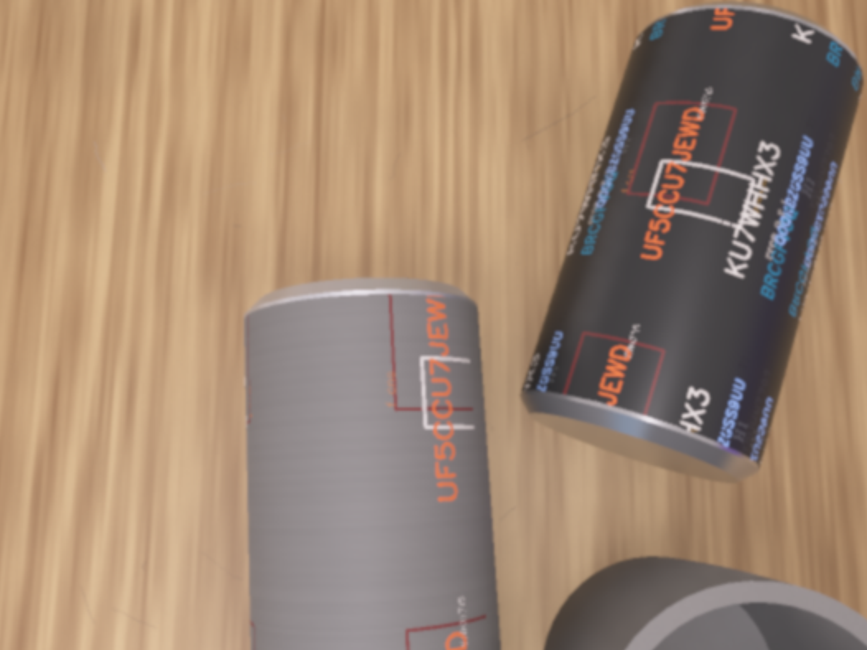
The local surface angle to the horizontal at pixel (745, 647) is 0 deg.
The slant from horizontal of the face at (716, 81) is 23 deg.
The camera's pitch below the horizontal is 80 deg.
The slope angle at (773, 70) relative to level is 1 deg.
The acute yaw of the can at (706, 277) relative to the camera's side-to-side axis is 71 deg.
